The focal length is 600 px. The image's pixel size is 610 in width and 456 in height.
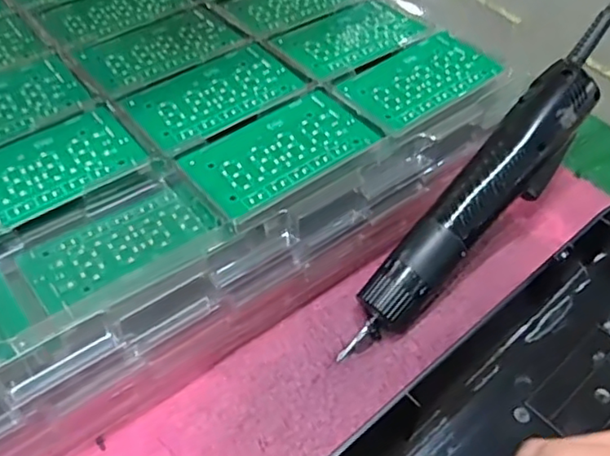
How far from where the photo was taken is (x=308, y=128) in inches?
14.26

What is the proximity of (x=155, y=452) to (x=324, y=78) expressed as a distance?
0.815 feet

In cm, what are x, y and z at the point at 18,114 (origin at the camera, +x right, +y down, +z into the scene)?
(-17.6, -7.0, 36.8)

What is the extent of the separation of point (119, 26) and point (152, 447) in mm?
299

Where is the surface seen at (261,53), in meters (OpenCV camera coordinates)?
(-0.030, -0.120, 0.412)

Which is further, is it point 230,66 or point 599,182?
point 599,182

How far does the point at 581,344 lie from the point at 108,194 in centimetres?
28.0

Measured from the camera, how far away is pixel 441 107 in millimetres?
379

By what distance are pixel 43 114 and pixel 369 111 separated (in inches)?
7.92

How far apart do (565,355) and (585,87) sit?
0.160 m

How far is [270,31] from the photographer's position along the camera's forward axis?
0.440 m

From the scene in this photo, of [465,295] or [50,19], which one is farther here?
[50,19]

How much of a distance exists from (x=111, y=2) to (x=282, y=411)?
338 millimetres

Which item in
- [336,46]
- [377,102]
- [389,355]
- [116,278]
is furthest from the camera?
[336,46]

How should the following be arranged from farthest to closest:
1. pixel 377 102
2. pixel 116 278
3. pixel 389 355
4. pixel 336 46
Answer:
pixel 336 46
pixel 377 102
pixel 389 355
pixel 116 278

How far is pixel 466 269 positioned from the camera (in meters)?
0.379

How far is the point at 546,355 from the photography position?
33.7 centimetres

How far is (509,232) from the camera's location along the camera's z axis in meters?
0.398

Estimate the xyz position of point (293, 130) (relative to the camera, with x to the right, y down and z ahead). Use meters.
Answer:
(-0.007, -0.058, 0.360)

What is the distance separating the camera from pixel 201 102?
0.379 m

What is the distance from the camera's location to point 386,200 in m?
0.363

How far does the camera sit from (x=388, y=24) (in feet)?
1.470
